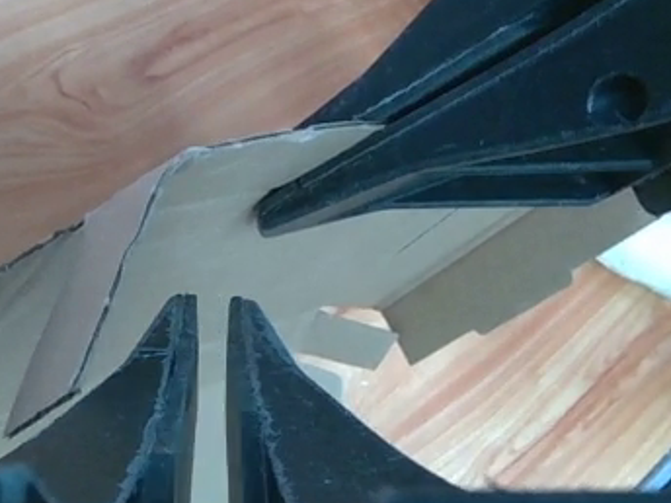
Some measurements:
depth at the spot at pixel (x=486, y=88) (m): 0.146
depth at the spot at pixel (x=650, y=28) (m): 0.127
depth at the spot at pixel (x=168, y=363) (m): 0.109
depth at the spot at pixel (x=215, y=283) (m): 0.212
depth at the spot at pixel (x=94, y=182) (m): 0.390
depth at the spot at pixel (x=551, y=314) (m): 0.537
